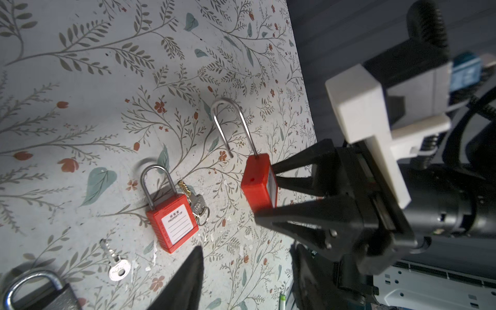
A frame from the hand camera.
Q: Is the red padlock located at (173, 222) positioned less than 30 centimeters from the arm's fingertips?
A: Yes.
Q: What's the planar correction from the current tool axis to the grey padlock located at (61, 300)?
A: 13.6 centimeters to the left, 5.8 centimeters down.
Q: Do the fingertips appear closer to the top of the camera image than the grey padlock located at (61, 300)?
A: Yes.
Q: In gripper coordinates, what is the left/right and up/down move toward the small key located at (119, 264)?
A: 11.9 centimeters to the left, 7.1 centimeters down.
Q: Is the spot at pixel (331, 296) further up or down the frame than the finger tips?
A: Down.
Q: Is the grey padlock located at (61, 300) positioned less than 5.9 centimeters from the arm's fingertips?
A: No.
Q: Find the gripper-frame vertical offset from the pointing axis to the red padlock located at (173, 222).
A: 5.5 centimeters down.
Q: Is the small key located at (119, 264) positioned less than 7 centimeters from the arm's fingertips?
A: No.
